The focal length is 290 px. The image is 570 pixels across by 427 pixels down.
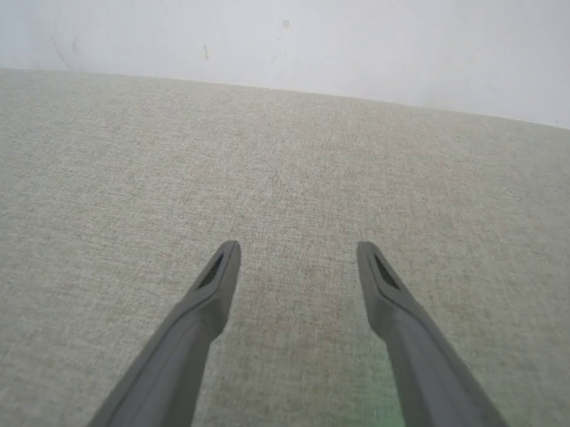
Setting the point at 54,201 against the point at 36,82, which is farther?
the point at 36,82

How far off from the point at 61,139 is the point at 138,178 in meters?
0.076

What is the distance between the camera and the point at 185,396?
65 mm

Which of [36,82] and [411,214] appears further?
[36,82]

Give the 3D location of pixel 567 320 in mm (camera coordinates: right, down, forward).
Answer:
(115, 44, 110)

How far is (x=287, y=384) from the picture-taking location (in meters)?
0.093

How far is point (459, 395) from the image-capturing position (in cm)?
5.4

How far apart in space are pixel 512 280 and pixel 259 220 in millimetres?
116

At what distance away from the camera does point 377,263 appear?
0.303 feet

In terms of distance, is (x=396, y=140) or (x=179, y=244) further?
(x=396, y=140)

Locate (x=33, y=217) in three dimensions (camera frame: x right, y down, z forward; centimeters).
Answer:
(-11.6, 0.2, 13.7)

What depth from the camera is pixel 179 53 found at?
454mm

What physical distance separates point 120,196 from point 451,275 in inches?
6.30

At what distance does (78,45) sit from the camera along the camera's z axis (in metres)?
0.477

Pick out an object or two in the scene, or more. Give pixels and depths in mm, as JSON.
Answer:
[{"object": "white wall", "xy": [338, 42], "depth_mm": 399}]

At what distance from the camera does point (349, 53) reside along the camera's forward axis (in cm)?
40.6

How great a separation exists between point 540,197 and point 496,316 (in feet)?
0.356

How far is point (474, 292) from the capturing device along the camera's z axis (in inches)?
4.60
